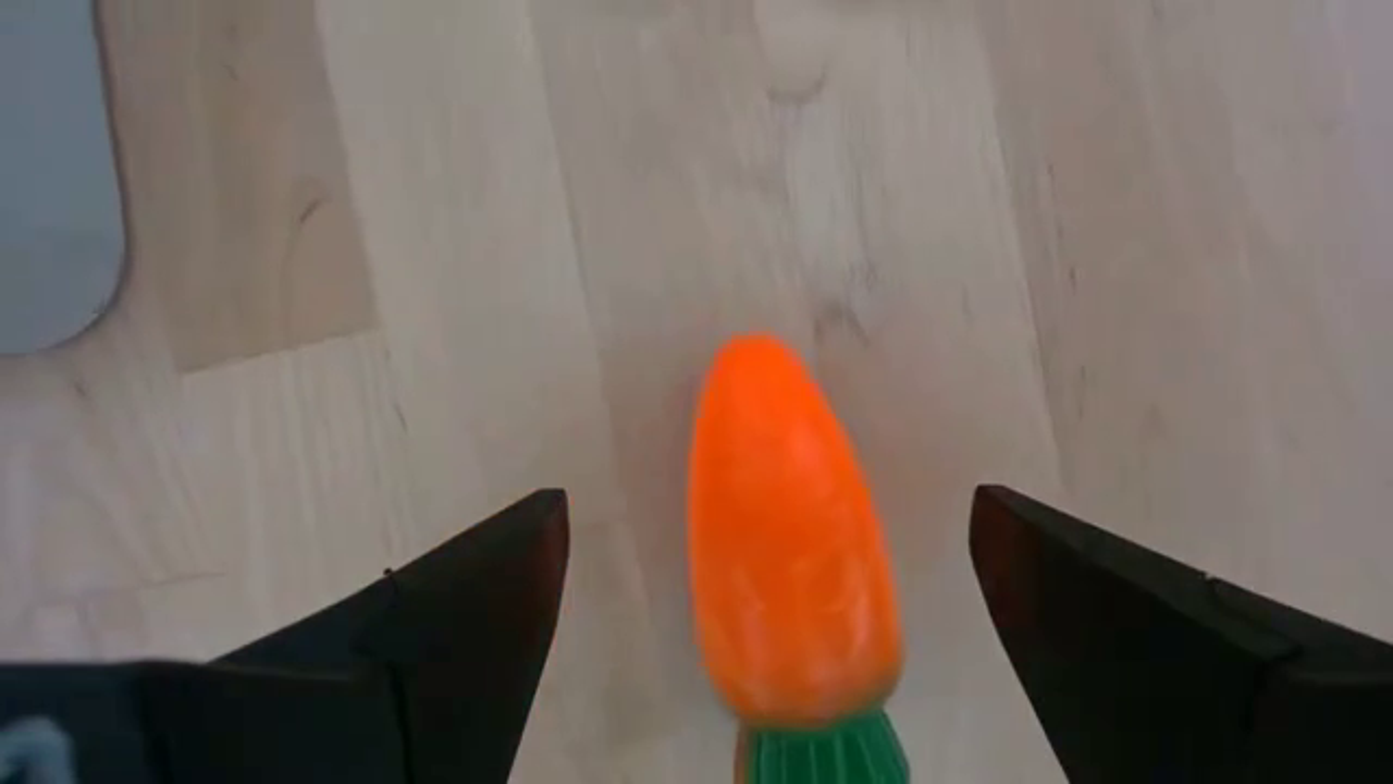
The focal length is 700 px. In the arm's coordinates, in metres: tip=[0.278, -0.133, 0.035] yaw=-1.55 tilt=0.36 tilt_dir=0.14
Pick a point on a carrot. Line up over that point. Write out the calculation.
Carrot: at (795, 613)
Where the gripper would land: (761, 494)
Error right in the picture ≈ 0.007 m
Error up in the picture ≈ -0.021 m
Picture right, in the arm's axes = (cos(yaw), sin(yaw)) = (cos(-1.55), sin(-1.55)) = (0.021, -1.000)
Picture up, in the arm's axes = (-sin(yaw), cos(yaw)) = (1.000, 0.021)
Move = error right × picture right + error up × picture up = 0.007 × (0.021, -1.000) + (-0.021) × (1.000, 0.021) = (-0.021, -0.007) m
Target = tip + move = (0.278, -0.133) + (-0.021, -0.007) = (0.257, -0.140) m
Distance to move = √((-0.021)² + (-0.007)²) = 0.022 m
Lined up before the move (within 0.02 m)? 0.022 ≥ 0.02, so no
